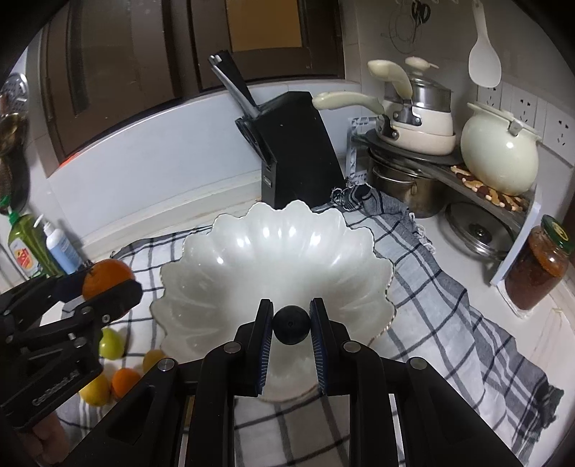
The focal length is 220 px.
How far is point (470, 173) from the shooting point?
0.27m

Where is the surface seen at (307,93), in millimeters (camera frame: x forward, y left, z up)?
(298, -28, 250)

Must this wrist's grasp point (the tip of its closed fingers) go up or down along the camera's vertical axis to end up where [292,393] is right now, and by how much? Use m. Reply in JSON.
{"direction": "down", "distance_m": 0.081}

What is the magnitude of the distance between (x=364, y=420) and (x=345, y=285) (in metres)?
0.25

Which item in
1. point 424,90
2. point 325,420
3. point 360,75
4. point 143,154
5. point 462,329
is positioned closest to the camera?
point 325,420

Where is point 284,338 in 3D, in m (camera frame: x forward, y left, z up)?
(0.113, 0.003, -0.049)

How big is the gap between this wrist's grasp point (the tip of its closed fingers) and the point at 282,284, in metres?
0.18

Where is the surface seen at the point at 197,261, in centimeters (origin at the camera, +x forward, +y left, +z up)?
(30.9, 13.7, -2.2)

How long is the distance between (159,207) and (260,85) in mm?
347

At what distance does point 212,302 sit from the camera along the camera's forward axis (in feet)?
0.95

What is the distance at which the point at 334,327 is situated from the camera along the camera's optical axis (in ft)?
0.30

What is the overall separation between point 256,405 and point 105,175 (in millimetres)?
504

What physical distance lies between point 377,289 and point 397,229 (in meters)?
0.18

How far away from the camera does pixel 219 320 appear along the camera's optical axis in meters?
0.27

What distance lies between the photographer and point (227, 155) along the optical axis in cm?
42.9

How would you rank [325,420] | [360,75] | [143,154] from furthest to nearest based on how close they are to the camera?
1. [360,75]
2. [143,154]
3. [325,420]

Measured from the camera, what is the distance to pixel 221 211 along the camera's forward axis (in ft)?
1.57

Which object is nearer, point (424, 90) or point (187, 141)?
point (424, 90)

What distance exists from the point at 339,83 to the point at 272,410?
611mm

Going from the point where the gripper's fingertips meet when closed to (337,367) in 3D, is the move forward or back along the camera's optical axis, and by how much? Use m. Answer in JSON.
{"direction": "back", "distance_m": 0.062}

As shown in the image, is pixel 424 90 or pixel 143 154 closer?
pixel 424 90

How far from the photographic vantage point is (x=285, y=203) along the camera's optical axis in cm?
41.1

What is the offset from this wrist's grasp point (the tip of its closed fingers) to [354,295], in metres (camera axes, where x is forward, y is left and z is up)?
(0.138, -0.079, -0.024)

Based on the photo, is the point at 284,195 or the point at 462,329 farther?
the point at 284,195

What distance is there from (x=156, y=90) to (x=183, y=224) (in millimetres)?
305

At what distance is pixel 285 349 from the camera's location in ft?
0.78

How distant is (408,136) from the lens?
0.32 m
